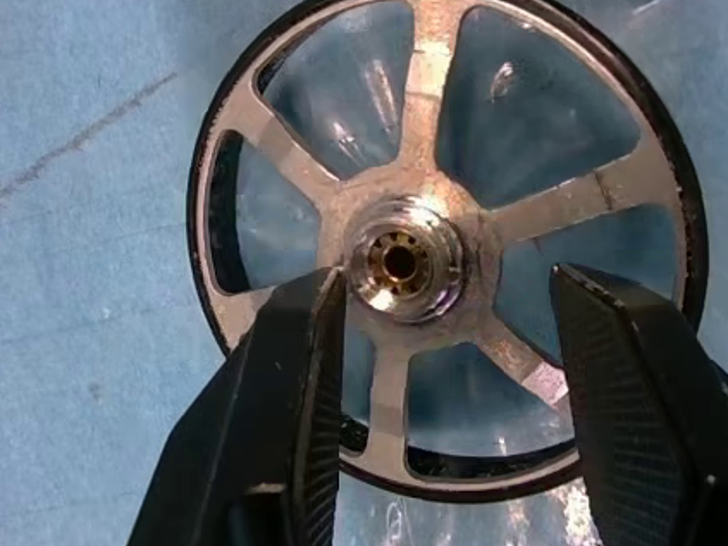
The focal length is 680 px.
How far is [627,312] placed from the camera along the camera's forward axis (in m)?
0.085

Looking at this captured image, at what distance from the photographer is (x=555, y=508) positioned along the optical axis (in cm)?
13.2

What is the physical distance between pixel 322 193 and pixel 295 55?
2.7cm

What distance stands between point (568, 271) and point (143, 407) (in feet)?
0.313

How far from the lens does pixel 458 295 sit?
114 millimetres

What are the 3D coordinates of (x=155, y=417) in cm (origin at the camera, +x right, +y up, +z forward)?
(-4.5, -3.1, 14.9)

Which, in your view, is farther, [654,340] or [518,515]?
[518,515]

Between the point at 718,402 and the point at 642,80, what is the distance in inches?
2.71

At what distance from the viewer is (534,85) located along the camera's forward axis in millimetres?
116

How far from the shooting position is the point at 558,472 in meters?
0.134

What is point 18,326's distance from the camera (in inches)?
5.97

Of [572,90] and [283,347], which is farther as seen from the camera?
[572,90]

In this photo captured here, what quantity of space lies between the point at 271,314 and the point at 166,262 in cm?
6.1

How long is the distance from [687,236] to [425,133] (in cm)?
5.2

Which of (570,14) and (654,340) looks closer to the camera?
(654,340)

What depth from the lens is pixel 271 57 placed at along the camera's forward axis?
0.425 feet

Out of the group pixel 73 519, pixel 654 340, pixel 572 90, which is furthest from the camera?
pixel 73 519

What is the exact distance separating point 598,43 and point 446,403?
70 millimetres

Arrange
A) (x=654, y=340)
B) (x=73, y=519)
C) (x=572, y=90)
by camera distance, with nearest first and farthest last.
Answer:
(x=654, y=340), (x=572, y=90), (x=73, y=519)

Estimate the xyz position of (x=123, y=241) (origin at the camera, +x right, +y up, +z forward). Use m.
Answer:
(-0.050, 0.006, 0.142)

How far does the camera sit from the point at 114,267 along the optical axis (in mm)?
144

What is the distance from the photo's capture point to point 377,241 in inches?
4.58

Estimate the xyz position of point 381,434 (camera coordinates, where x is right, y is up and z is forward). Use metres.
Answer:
(0.003, -0.031, 0.130)
